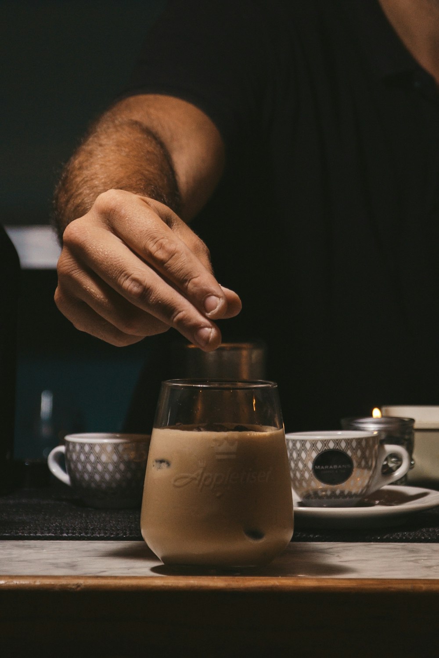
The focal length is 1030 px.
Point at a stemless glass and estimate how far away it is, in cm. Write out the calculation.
Pixel: (217, 475)
Opposite edges: (216, 566), (218, 380)
Apparent span = √((218 − 216)² + (566 − 380)²) = 186 px
Actual span ≈ 10.6 cm
Distance = focal length × actual span / apparent span = 1030 × 10.6 / 186 = 58.7 cm
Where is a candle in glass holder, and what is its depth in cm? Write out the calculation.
Pixel: (387, 435)
Opposite edges: (343, 418), (414, 462)
Apparent span = √((414 − 343)² + (462 − 418)²) = 84 px
Actual span ≈ 6.8 cm
Distance = focal length × actual span / apparent span = 1030 × 6.8 / 84 = 83.4 cm
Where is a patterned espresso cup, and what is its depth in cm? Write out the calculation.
Pixel: (340, 466)
Opposite edges: (289, 469), (409, 463)
Apparent span = √((409 − 289)² + (469 − 463)²) = 120 px
Actual span ≈ 8.8 cm
Distance = focal length × actual span / apparent span = 1030 × 8.8 / 120 = 75.5 cm
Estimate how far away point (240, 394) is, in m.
0.594
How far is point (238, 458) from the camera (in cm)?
58.6
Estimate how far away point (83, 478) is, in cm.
78.4
